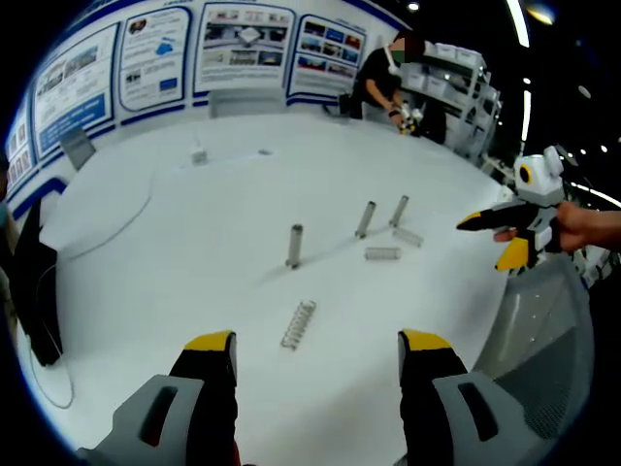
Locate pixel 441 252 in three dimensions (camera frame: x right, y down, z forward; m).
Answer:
(0.217, 0.026, 0.304)

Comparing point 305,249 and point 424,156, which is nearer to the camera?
point 305,249

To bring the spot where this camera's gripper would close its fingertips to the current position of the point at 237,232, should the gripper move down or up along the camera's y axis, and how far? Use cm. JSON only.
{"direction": "up", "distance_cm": 6.5}

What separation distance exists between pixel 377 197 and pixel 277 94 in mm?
910

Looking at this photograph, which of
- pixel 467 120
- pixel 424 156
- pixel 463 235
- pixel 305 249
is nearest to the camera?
pixel 305 249

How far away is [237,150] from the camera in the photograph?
475mm

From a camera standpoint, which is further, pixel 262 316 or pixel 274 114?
pixel 274 114

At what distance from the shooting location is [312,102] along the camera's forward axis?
2078mm

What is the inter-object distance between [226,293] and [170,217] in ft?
0.562

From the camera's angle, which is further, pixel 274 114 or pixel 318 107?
pixel 318 107

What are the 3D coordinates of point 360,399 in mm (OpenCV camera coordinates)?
(41, 143, 137)

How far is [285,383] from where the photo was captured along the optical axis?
0.142m

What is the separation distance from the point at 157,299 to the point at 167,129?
0.846 metres

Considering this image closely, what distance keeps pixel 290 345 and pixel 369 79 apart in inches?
61.37

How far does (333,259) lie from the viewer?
0.258m

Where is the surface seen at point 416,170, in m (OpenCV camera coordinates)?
(0.347, -0.227, 0.609)

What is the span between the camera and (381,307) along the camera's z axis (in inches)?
8.45

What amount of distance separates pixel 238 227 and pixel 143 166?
15.50 inches

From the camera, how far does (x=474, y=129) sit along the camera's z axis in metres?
1.976

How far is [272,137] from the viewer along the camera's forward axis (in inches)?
23.53

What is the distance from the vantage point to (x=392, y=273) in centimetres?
25.5

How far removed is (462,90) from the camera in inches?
78.97

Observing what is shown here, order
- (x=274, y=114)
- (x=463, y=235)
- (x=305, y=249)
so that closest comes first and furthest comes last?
1. (x=305, y=249)
2. (x=463, y=235)
3. (x=274, y=114)

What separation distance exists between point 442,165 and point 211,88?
200.5cm

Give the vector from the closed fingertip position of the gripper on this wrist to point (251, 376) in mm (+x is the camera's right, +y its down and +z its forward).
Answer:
(-57, 60, 26)

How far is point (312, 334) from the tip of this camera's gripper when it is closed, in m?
0.075

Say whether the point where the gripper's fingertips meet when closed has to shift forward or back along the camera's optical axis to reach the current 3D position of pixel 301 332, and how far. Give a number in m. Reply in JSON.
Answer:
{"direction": "forward", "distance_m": 0.066}
